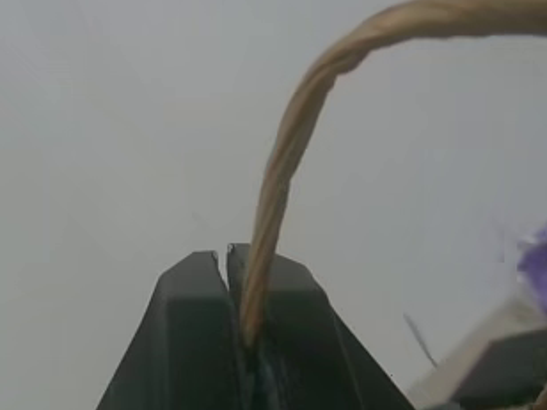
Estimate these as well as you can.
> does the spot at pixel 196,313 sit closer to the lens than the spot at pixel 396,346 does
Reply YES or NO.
YES
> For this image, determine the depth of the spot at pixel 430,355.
It's 30.0in away.
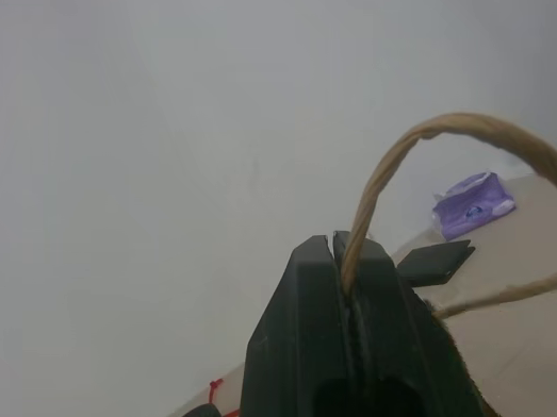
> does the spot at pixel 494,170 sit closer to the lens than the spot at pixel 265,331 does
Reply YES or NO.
NO
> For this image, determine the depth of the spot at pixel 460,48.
It's 34.1in away.
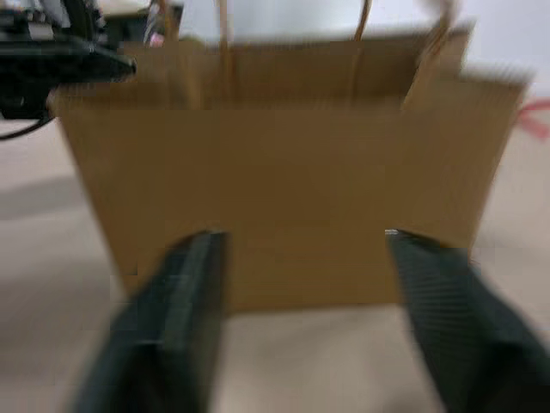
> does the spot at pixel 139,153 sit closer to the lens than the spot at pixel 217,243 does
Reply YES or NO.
NO
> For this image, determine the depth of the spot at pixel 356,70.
It's 10.4in away.
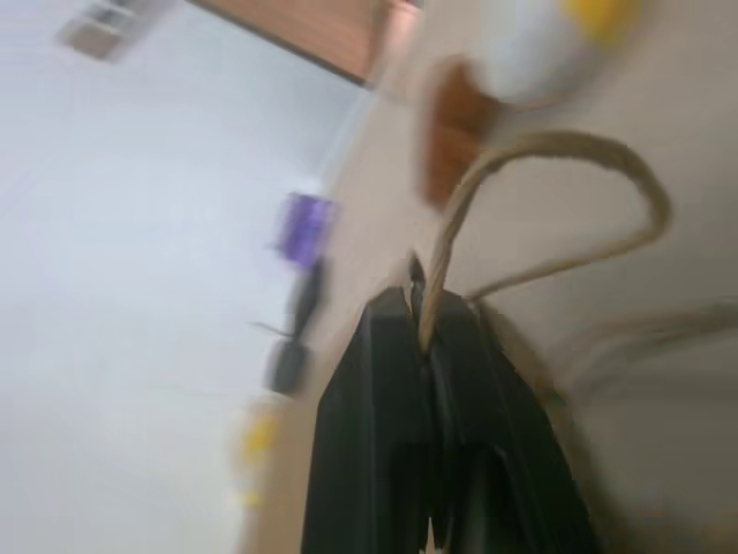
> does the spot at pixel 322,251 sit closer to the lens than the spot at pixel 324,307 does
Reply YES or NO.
NO
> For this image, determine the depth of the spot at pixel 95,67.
It's 35.2in away.
